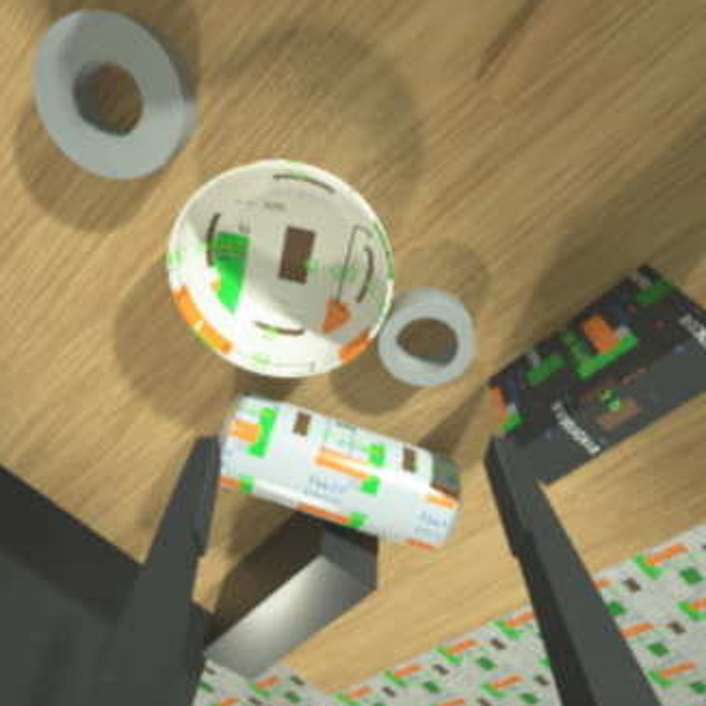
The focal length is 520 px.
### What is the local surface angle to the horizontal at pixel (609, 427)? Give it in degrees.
0 degrees

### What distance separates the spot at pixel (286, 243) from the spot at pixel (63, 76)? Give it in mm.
122 mm

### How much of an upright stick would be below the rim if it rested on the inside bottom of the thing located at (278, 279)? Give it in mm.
34 mm

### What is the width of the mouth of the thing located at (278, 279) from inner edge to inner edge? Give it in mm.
101 mm

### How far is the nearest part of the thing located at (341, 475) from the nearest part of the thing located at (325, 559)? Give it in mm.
5 mm

